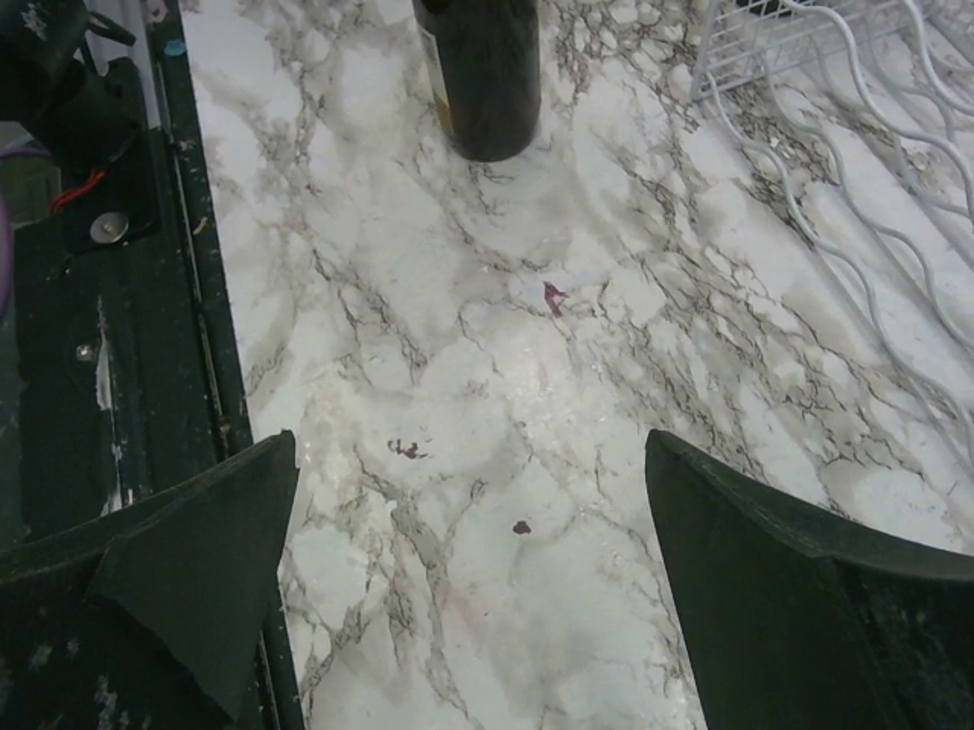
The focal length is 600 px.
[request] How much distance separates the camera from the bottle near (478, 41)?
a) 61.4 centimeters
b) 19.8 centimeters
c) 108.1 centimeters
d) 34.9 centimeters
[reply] d
